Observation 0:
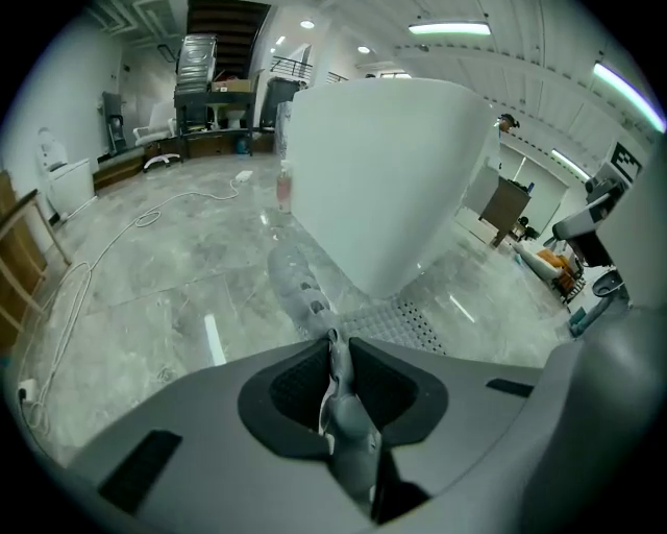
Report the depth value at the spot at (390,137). 28.6 centimetres.
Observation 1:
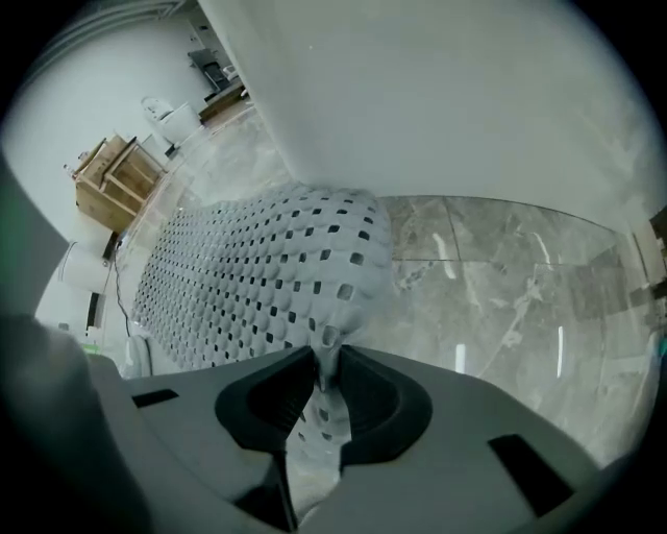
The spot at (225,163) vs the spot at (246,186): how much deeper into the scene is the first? 10.5 centimetres.
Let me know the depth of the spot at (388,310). 17.3 centimetres.
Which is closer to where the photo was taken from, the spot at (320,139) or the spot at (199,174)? The spot at (320,139).
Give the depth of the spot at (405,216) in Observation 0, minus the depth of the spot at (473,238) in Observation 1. 15.7 centimetres.
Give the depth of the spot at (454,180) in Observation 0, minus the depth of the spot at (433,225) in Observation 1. 6.5 centimetres.
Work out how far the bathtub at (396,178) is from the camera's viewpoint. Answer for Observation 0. 31.3 centimetres.
